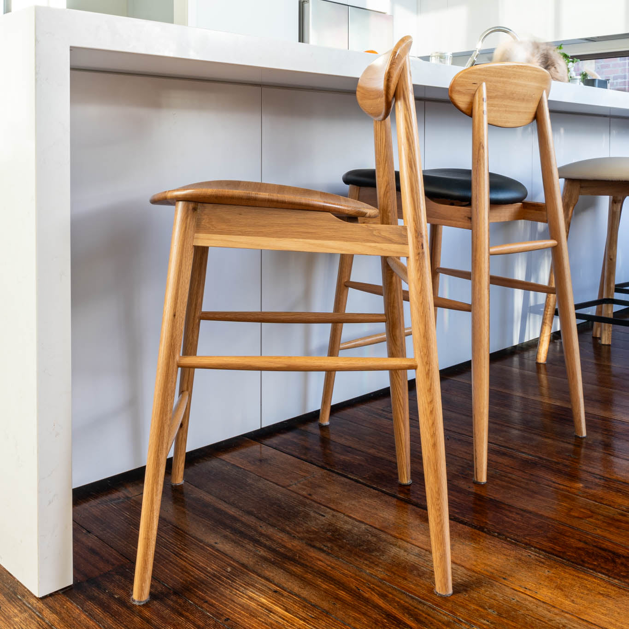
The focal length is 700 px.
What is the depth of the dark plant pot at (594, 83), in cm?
257.6
